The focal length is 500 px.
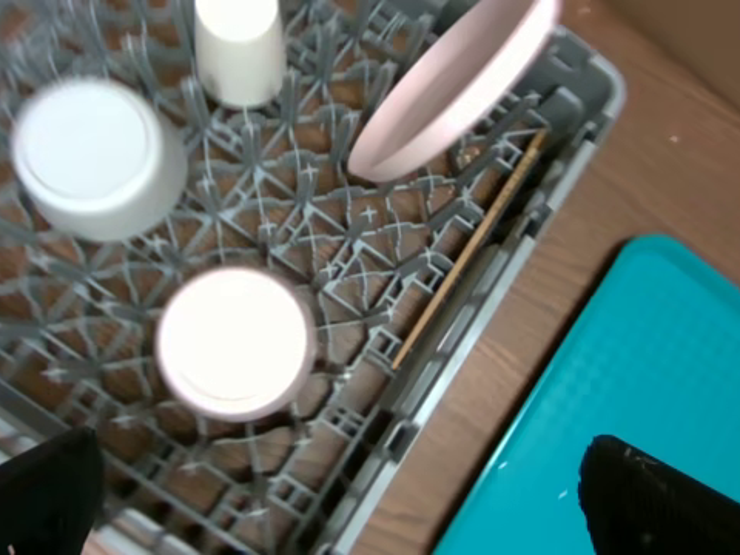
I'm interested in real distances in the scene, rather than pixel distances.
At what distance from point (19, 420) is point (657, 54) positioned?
0.685 m

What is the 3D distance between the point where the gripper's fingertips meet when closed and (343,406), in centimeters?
33.1

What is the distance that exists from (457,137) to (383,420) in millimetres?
226

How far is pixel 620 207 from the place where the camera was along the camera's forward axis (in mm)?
514

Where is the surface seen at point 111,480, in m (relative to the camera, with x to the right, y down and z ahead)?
(-0.198, 0.155, 0.371)

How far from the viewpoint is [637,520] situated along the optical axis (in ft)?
0.266

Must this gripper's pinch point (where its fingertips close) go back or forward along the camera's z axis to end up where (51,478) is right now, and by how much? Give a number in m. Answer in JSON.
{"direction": "back", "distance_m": 0.019}

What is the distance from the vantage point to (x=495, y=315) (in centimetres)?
47.1

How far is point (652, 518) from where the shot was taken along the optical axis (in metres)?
0.078

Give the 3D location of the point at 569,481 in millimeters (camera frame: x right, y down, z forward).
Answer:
(181, 185, 461)

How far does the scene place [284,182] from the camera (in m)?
0.433

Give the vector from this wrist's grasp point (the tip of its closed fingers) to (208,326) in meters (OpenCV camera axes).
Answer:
(-0.100, -0.002, 0.230)

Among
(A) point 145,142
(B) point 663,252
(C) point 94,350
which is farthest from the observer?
(B) point 663,252

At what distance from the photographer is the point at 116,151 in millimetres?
328

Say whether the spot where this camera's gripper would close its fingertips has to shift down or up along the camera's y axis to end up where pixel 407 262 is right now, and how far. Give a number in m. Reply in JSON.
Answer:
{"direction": "up", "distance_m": 0.047}

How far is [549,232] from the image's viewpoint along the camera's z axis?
494 mm

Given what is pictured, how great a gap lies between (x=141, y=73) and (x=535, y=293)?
0.406 metres

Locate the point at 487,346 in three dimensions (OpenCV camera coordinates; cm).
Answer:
(10.7, 6.3, 46.5)

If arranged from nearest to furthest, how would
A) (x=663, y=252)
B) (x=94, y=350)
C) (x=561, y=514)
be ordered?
(x=94, y=350), (x=561, y=514), (x=663, y=252)

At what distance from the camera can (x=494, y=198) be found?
0.474 m

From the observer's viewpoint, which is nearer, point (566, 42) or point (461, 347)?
point (461, 347)

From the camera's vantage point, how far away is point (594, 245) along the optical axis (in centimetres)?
50.1

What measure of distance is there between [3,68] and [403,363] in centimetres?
41.6

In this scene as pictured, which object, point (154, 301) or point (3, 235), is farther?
point (154, 301)

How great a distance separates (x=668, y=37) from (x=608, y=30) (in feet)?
0.206

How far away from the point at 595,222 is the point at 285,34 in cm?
34.7
